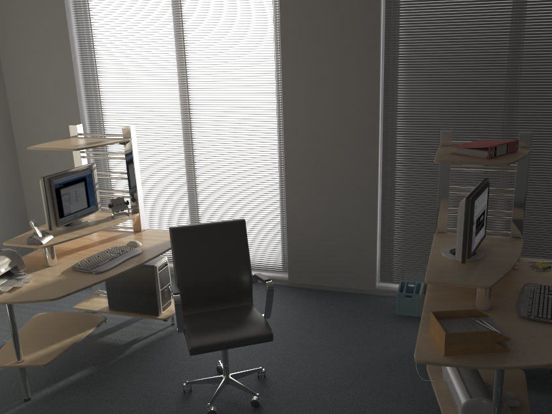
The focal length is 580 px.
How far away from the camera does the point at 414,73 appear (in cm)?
447

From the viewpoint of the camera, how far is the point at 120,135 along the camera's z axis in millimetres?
4422

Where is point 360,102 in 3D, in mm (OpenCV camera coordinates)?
(675, -836, 4599)

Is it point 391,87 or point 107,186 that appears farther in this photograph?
point 107,186

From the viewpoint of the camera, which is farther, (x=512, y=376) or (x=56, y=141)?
(x=56, y=141)

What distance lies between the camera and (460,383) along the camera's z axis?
2.91 m

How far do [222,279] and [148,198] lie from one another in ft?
7.14

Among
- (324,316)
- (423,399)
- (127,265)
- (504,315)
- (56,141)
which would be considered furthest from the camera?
(324,316)

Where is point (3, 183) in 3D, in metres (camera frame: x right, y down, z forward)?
(-2.65, -0.23, 5.68)

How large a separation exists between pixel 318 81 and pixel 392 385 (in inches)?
95.1

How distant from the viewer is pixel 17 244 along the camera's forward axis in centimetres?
390

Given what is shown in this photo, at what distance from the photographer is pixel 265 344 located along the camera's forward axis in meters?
4.23

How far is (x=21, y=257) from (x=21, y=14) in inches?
106

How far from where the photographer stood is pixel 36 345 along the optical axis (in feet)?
12.4

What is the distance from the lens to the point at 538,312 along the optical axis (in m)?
2.99

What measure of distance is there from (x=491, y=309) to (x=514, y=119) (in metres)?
1.88

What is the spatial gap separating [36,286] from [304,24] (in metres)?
2.76

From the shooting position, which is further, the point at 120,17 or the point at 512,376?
the point at 120,17

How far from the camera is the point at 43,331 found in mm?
3982

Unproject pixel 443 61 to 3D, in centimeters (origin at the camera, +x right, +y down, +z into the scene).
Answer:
(128, -111, 438)

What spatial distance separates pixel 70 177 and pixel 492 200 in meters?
3.21

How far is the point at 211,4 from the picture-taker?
4.84 metres

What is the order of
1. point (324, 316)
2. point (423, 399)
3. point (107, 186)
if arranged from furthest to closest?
point (107, 186)
point (324, 316)
point (423, 399)
